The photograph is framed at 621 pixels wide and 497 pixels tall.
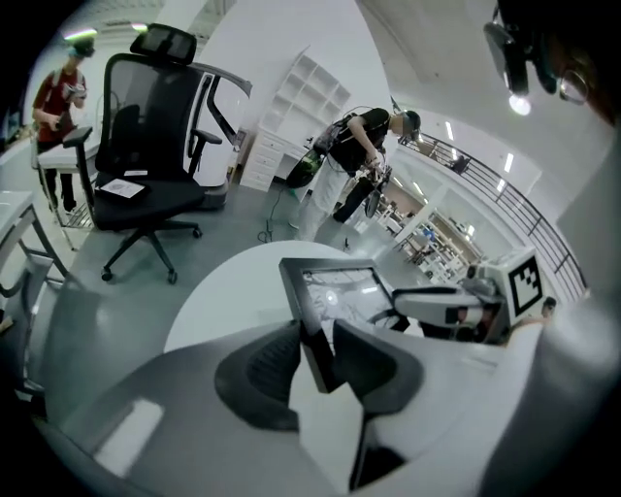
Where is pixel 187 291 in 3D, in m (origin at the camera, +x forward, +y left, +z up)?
(0.667, 0.726, -0.251)

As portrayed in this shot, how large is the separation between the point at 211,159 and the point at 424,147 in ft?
21.221

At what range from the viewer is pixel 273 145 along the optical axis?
152.6 cm

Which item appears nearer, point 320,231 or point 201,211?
point 201,211

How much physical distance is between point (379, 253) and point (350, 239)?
0.824 m

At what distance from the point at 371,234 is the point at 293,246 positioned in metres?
3.438

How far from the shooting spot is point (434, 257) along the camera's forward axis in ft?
14.213

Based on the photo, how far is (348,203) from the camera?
2475mm

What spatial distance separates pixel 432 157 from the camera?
385.4cm

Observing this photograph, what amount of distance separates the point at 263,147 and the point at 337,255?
180.7 cm

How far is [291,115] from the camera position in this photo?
1.654 meters

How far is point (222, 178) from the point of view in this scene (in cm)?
104.5

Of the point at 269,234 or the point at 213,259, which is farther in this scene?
the point at 269,234

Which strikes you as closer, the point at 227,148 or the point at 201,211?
the point at 227,148

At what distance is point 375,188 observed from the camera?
2.095m

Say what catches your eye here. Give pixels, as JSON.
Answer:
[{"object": "black office chair", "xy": [156, 127]}]

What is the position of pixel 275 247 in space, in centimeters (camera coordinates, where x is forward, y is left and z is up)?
(26.8, 7.4, 0.2)

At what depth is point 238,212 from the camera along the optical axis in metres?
1.362
